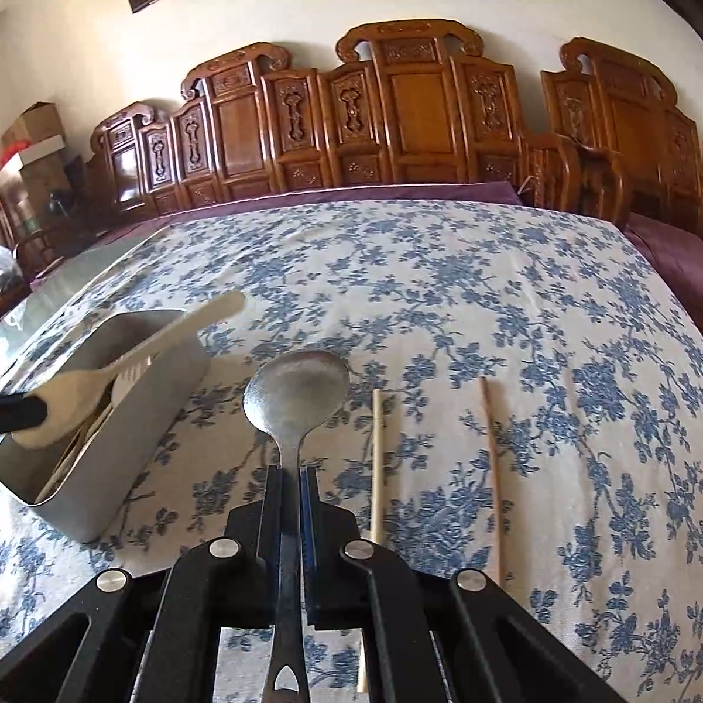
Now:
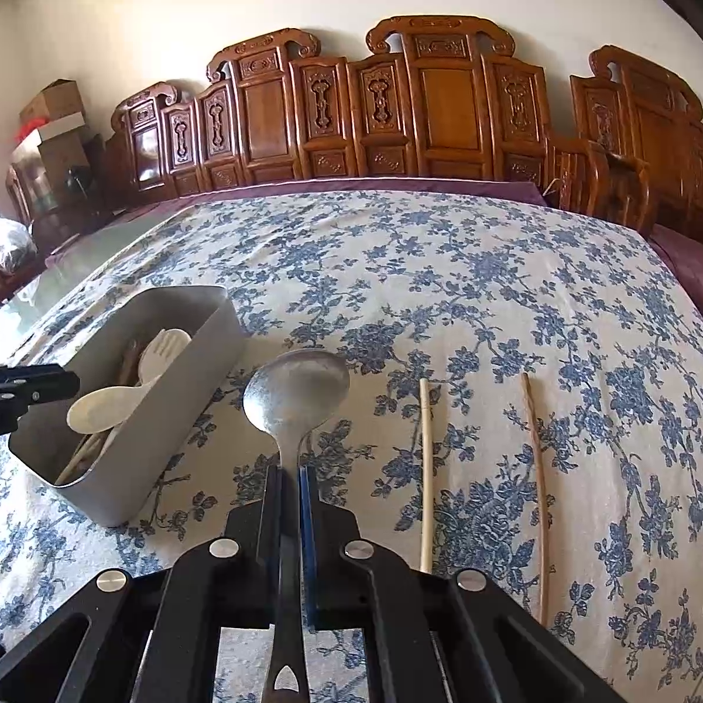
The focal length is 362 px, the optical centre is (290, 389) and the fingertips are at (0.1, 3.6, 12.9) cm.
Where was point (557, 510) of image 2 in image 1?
[515, 515]
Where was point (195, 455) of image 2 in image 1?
[159, 472]
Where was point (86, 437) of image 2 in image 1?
[63, 458]
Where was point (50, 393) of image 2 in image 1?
[6, 425]
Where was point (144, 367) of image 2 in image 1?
[115, 389]
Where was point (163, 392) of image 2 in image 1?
[127, 414]
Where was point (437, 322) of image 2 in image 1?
[395, 331]
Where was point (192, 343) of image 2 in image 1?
[152, 367]
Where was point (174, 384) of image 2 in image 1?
[138, 406]
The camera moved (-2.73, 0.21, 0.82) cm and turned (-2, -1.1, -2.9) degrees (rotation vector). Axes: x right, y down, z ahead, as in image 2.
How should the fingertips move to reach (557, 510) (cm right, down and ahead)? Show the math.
Match in image 1: (515, 515)
Lens distortion: too large to triangulate
Depth ≈ 15.6 cm
Right of the camera ≈ 15.2 cm
Down from the camera ≈ 6.9 cm
Offset = (right, down, depth) − fingertips = (15.2, 6.9, 15.6) − (0.1, 3.6, 12.9) = (15.1, 3.3, 2.7) cm
Is that point where the fingertips would close? no
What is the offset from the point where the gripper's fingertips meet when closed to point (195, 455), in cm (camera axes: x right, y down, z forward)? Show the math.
Match in image 1: (159, 472)
Lens distortion: too large to triangulate
Depth ≈ 24.4 cm
Right of the camera ≈ -6.6 cm
Down from the camera ≈ 4.6 cm
Offset = (right, down, depth) − fingertips = (-6.6, 4.6, 24.4) − (0.1, 3.6, 12.9) = (-6.7, 1.0, 11.5) cm
Is that point where the fingertips would close? no
